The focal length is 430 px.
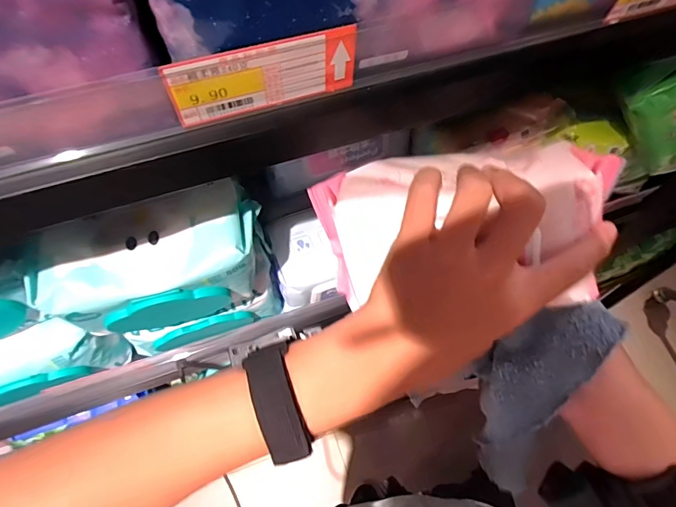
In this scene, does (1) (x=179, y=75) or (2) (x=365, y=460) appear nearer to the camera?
(1) (x=179, y=75)

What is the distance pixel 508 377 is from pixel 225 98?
25.8cm

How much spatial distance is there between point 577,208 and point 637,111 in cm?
21.6

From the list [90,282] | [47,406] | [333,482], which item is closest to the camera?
[90,282]

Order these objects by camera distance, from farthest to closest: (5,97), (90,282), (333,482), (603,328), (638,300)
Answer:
(638,300) > (333,482) > (90,282) > (603,328) > (5,97)

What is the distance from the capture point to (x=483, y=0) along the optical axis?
223 mm

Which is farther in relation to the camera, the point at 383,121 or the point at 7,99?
the point at 383,121

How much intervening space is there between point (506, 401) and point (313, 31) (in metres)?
0.269

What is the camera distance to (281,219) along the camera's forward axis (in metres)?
0.447

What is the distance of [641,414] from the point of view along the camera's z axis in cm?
28.2

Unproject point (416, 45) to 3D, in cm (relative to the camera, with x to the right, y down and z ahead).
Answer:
(4.3, -11.4, 23.4)

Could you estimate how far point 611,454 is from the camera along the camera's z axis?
29.4 cm

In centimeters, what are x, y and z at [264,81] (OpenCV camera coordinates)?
(-3.7, -8.8, 21.9)

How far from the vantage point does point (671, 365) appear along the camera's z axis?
1.440m

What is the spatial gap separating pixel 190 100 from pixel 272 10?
0.193ft

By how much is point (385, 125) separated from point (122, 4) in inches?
6.81

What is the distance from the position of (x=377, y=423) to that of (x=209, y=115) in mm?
1286

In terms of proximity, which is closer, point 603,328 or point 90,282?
point 603,328

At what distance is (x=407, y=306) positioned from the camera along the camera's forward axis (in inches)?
9.53

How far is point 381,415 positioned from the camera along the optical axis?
135.6 cm

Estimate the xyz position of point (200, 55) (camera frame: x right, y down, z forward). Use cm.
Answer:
(-6.4, -9.2, 19.9)

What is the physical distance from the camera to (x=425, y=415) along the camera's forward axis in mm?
1393

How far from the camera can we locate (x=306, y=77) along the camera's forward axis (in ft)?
0.743
